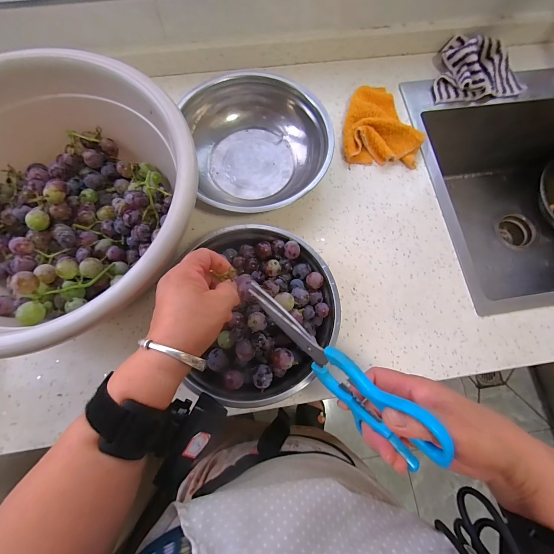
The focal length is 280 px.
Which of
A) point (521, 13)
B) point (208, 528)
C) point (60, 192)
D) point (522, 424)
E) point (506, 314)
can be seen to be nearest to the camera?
point (208, 528)

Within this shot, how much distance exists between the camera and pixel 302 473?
0.286m

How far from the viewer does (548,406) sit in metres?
1.097

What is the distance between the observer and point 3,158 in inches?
15.07

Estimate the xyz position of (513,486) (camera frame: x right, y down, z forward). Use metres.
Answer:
(0.170, 0.150, 0.202)

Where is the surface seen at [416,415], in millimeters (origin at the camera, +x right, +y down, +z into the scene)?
(96, 95, 194)

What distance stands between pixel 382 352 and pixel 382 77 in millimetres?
502

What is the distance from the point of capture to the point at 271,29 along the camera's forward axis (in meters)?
0.475

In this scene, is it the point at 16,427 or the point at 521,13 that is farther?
the point at 521,13

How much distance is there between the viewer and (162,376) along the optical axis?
0.700 ft

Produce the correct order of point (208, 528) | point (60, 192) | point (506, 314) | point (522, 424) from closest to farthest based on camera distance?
point (208, 528)
point (60, 192)
point (506, 314)
point (522, 424)

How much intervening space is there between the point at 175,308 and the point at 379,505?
0.800 ft

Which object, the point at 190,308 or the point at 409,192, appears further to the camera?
the point at 409,192

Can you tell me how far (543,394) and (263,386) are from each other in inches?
53.37

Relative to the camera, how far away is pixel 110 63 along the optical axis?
0.327 meters

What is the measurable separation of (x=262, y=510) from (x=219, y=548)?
0.037 meters

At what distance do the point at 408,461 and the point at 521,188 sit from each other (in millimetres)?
746

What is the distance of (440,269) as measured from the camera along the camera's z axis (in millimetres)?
428

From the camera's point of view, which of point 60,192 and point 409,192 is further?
point 409,192

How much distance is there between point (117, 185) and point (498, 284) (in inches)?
32.62

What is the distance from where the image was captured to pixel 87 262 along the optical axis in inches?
13.14

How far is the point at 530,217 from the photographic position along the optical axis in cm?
66.6

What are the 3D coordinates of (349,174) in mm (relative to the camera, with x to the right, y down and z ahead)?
(121, -172, 469)
